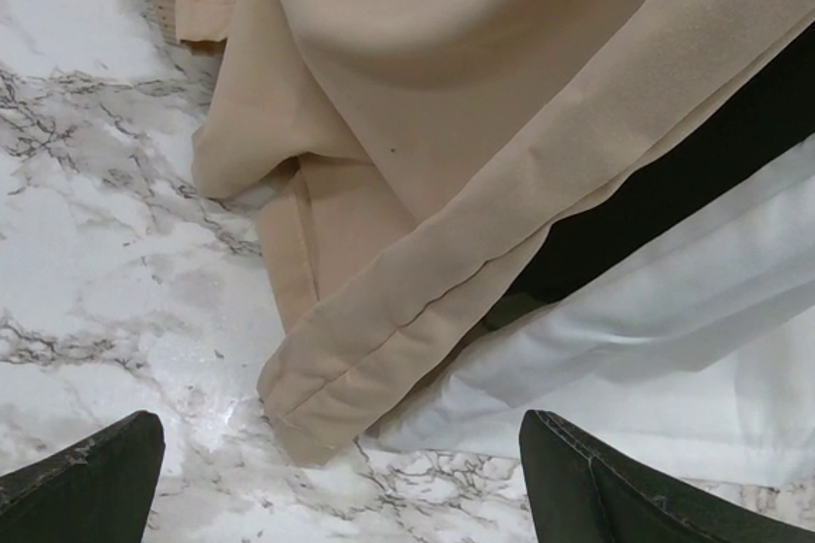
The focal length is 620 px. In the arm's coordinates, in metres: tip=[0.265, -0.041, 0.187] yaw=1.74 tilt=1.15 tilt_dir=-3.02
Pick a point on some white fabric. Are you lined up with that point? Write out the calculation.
White fabric: at (737, 297)
Where the gripper would land, going straight down: (316, 474)
Gap right in the image ≈ 0.107 m
Gap up in the image ≈ 0.035 m
Image right, in the arm's axes = (cos(yaw), sin(yaw)) = (cos(1.74), sin(1.74)) = (-0.168, 0.986)
Image up, in the arm's axes = (-sin(yaw), cos(yaw)) = (-0.986, -0.168)
Move = gap right × image right + gap up × image up = 0.107 × (-0.168, 0.986) + 0.035 × (-0.986, -0.168) = (-0.052, 0.100) m
New position = tip + move = (0.265, -0.041) + (-0.052, 0.100) = (0.213, 0.059) m
Length of the move = √((-0.052)² + 0.100²) = 0.113 m
Lined up (within 0.02 m)? 0.113 ≥ 0.02, so no
